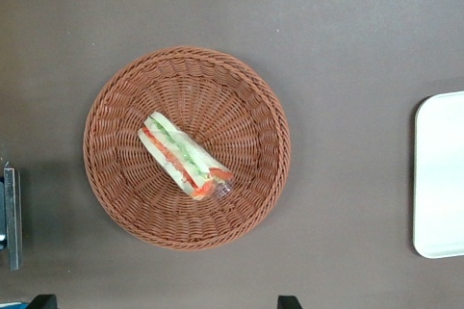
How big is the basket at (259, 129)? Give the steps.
Physical span ~ 29.2 cm
Edges: (83, 148), (290, 148)
Span in pixels = 290 - 83 = 207 px
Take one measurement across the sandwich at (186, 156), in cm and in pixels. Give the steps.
Physical span ~ 5.4 cm
Edges: (170, 175), (197, 144)
Span in pixels = sqrt((197 - 170)**2 + (175 - 144)**2) = 41 px
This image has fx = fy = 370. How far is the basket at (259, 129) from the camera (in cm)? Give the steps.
Depth = focal length * physical span / span in pixels = 370 * 29.2 / 207 = 52.2 cm
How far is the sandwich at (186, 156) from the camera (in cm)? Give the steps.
Depth = focal length * physical span / span in pixels = 370 * 5.4 / 41 = 48.7 cm
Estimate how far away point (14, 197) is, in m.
0.519
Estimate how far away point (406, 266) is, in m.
0.626
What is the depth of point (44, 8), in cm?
53.2
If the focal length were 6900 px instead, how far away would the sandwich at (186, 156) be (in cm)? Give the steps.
Depth = focal length * physical span / span in pixels = 6900 * 5.4 / 41 = 908.8 cm
